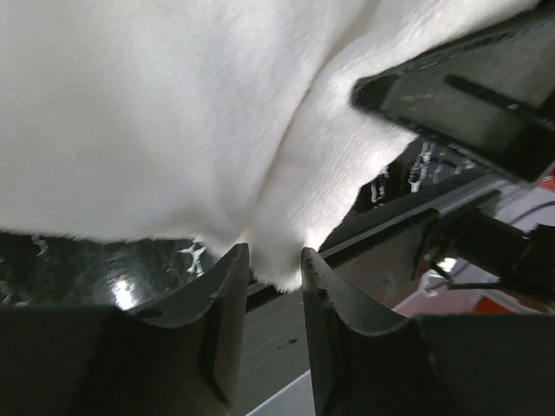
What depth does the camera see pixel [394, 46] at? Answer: around 0.125 m
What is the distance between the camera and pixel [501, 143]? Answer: around 0.135 m
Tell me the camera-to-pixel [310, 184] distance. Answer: around 0.144 m
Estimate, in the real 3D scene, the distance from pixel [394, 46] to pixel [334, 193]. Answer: around 0.061 m
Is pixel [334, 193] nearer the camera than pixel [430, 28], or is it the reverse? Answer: pixel [430, 28]
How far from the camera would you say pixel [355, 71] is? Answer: around 0.132 m
